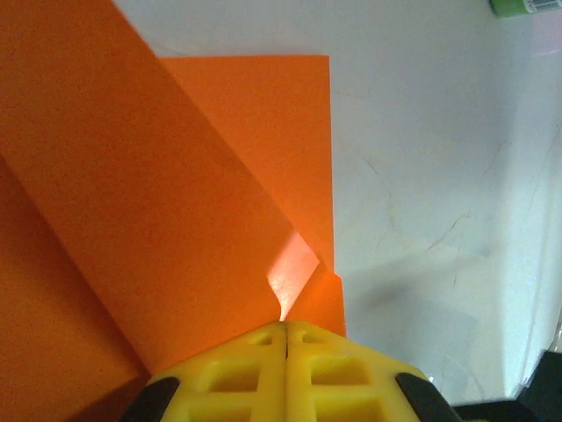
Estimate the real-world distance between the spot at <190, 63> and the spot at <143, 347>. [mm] ~54 mm
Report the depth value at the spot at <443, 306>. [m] Looks like 0.174 m.
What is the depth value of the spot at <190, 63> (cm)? Roughly 6.3 cm from the viewpoint.
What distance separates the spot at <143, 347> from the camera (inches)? 2.6 in, roughly.
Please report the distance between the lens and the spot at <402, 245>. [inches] I'd estimate 5.2 in.
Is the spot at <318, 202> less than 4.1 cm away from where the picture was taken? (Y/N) N
